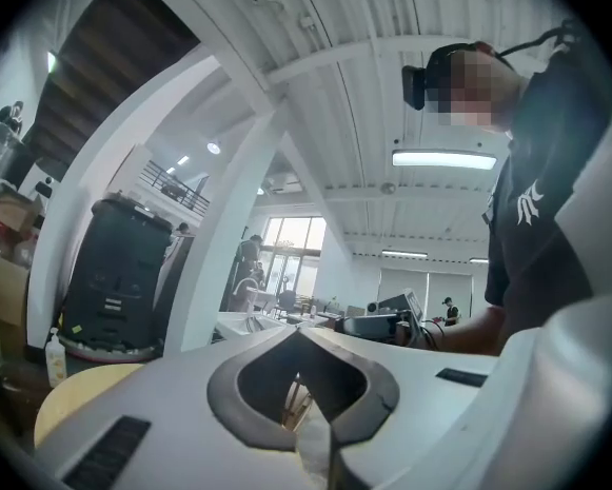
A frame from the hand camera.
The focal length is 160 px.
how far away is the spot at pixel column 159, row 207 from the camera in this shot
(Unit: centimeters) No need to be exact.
Depth: 412 cm.
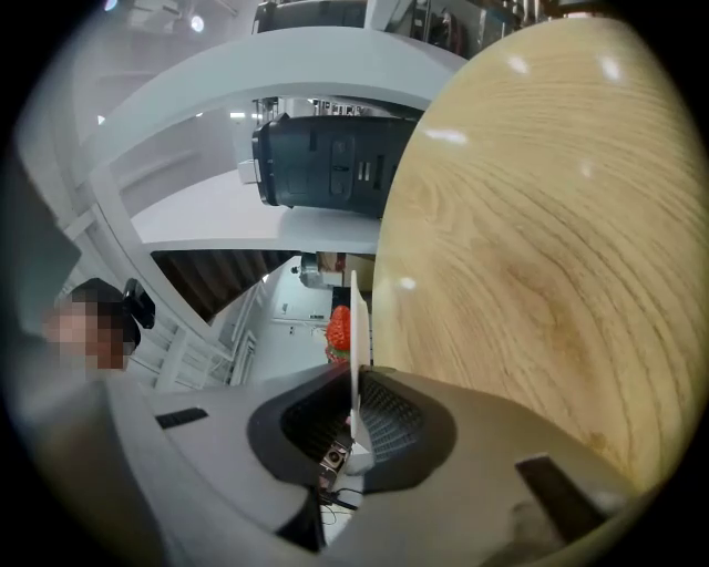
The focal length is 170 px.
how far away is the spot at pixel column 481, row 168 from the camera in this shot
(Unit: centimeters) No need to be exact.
Depth: 10 cm.
